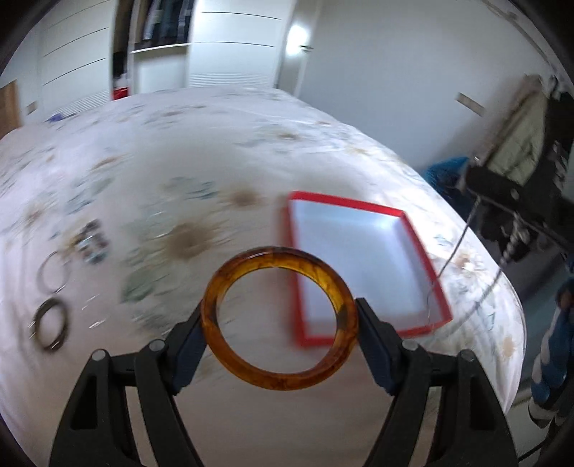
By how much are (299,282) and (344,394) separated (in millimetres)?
130

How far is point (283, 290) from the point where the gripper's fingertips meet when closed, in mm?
117

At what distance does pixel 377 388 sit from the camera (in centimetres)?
18.3

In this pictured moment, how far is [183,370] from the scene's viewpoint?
6.7 centimetres

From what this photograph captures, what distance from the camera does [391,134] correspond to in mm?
1702

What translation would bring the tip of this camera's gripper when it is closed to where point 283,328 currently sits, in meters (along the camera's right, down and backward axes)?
(0.000, 0.054, -0.085)

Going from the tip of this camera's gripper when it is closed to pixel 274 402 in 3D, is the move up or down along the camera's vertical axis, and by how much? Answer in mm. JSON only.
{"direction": "down", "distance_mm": 113}

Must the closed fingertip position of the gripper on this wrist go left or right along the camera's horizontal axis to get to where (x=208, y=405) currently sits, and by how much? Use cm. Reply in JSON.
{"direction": "left", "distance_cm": 6.8}

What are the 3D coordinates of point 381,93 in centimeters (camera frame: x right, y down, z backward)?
(92.6, -141.7, -161.0)

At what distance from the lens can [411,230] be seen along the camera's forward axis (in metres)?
0.317

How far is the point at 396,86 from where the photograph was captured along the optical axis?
56.62 inches

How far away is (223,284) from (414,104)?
2092 millimetres

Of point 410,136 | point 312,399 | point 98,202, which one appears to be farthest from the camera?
point 410,136

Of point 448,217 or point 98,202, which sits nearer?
point 98,202

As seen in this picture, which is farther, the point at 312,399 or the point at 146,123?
the point at 146,123

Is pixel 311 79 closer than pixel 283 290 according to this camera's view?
No

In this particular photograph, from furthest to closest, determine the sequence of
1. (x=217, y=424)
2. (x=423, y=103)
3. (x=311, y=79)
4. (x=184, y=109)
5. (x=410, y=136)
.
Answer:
(x=311, y=79)
(x=410, y=136)
(x=423, y=103)
(x=184, y=109)
(x=217, y=424)

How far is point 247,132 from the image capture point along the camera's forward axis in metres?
0.485

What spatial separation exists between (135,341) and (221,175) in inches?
11.05

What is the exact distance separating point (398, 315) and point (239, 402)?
0.708ft

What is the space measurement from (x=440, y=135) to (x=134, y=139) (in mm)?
1952

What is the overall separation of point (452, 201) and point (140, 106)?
1842mm

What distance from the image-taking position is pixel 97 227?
0.236 metres

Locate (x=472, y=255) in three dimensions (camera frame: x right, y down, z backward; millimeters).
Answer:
(399, 29, -341)

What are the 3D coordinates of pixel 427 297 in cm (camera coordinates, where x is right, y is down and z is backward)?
(20.8, 8.0, -26.4)

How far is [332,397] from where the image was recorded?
0.175m

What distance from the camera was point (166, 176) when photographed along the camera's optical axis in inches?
12.37
